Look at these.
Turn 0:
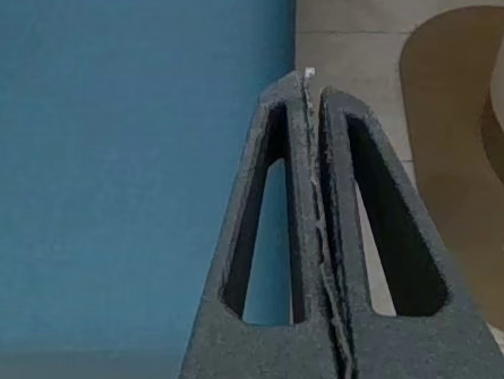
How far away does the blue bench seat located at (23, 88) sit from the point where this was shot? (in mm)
Roughly 695 mm from the viewpoint.
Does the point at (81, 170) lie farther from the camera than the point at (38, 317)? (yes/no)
yes
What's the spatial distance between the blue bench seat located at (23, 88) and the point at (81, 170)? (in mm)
I get 125 mm.
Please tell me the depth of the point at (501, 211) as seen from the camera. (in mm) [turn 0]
1130 mm.
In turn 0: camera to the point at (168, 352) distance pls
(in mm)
About 535 mm from the camera.
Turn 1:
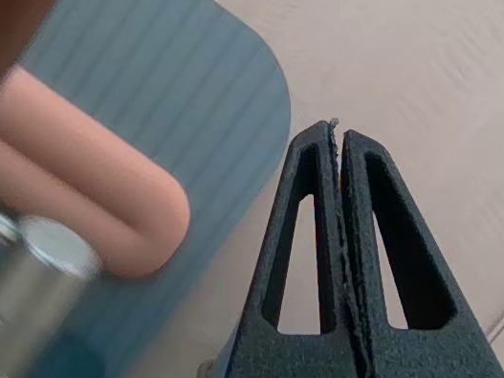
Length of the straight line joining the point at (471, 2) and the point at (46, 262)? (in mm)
Somewhere around 845 mm.
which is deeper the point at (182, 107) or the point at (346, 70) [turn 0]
The point at (346, 70) is further away.
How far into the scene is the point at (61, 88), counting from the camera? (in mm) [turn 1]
Estimated at 954 mm.
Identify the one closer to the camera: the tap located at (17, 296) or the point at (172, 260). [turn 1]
The tap located at (17, 296) is closest.
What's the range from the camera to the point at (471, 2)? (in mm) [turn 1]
Depth: 888 mm.
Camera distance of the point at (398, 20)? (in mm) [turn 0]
Maybe 1466 mm.
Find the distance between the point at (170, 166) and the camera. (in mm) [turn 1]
It's 969 mm away.
